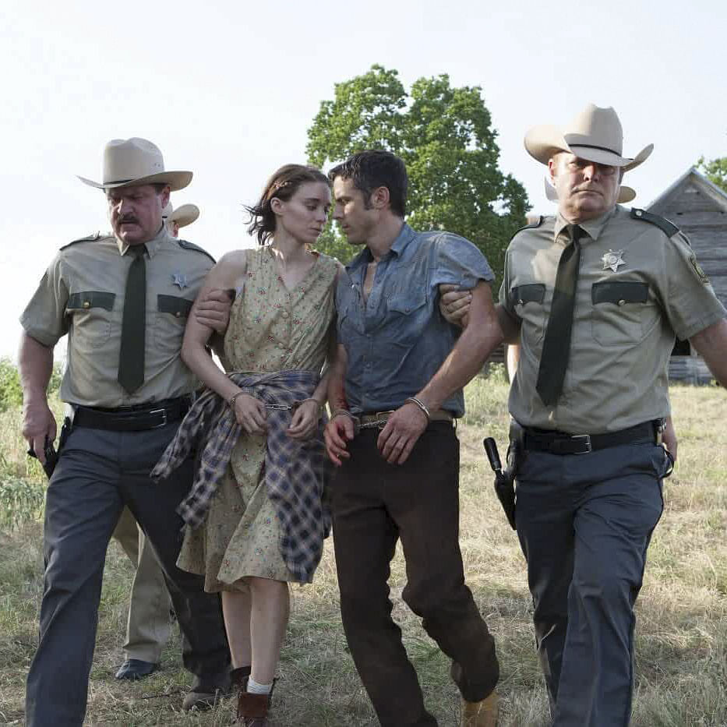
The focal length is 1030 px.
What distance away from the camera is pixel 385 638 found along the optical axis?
4.28 metres

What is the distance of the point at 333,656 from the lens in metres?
5.55

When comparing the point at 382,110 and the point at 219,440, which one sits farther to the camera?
the point at 382,110

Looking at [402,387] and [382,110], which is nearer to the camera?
[402,387]

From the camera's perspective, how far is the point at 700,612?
19.6 feet

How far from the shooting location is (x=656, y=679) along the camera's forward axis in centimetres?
506

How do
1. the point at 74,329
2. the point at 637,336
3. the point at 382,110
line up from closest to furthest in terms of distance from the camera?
the point at 637,336
the point at 74,329
the point at 382,110

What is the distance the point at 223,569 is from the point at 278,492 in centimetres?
41

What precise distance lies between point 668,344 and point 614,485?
2.18 feet

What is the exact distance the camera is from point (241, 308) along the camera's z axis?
466cm

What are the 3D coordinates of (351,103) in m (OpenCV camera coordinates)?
(-0.37, -8.25, 32.78)

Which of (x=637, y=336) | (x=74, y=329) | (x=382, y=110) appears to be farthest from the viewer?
(x=382, y=110)

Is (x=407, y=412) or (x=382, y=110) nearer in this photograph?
(x=407, y=412)

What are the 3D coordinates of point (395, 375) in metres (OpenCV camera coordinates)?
(0.13, 0.05, 4.32)

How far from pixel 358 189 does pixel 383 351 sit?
701 millimetres

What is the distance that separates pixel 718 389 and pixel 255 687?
1781cm

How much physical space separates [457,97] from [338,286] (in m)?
29.4

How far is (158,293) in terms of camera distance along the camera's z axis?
4848 mm

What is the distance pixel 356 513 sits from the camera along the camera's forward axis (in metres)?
4.29

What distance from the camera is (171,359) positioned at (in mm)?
4828

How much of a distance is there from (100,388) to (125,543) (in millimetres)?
1600

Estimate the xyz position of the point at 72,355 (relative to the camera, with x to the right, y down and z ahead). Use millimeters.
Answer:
(-1357, -36, 4828)

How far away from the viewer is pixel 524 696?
4.79m
